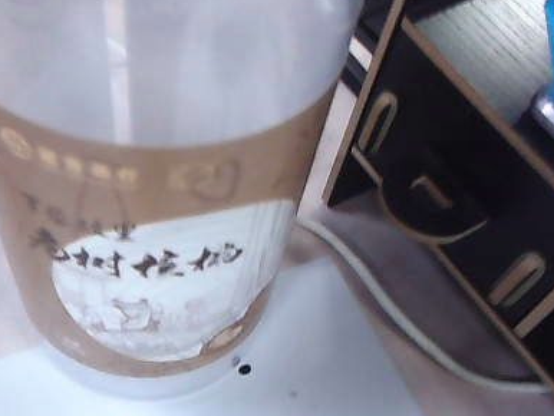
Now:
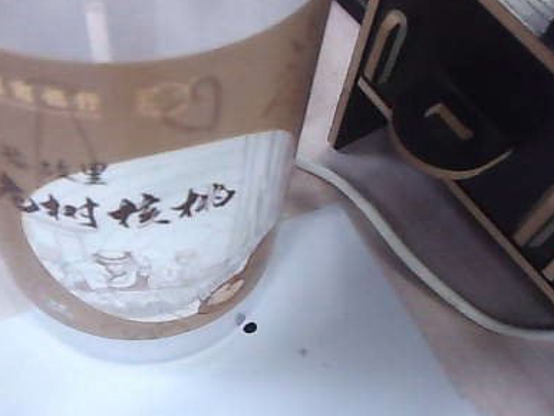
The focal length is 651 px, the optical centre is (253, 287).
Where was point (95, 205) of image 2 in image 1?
[121, 258]
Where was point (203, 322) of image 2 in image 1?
[203, 362]
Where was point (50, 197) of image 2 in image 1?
[82, 250]
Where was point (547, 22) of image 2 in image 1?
[519, 113]
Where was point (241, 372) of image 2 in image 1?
[235, 411]
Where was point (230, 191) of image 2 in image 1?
[238, 250]
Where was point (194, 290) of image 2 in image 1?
[198, 334]
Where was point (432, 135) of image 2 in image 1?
[417, 203]
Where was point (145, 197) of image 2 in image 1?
[165, 253]
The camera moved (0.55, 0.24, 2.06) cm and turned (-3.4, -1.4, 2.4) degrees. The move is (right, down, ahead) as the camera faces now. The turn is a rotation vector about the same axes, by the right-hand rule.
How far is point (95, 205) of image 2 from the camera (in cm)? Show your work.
Same point in image 1: (121, 258)
Lens distortion: small
Corrected for the turn = (121, 258) rotated by (3.4, 1.4, -2.4) degrees = (135, 225)
Disparity in x = 135 − 95 = 40 px
Pixels from centre = 135 − 253 = -118 px
Depth = (focal length × move right − pixels from centre × move ahead) / disparity = (651 × 0.55 − (-118) × 2.06) / 40 = (358.05 − (-243.08)) / 40 = 601.13 / 40 = 15.0 cm
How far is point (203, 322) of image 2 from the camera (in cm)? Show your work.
Same point in image 1: (203, 362)
Lens distortion: small
Corrected for the turn = (203, 362) rotated by (3.4, 1.4, -2.4) degrees = (222, 325)
Disparity in x = 222 − 203 = 19 px
Pixels from centre = 222 − 253 = -31 px
Depth = (focal length × move right − pixels from centre × move ahead) / disparity = (651 × 0.55 − (-31) × 2.06) / 19 = (358.05 − (-63.86)) / 19 = 421.91 / 19 = 22.2 cm
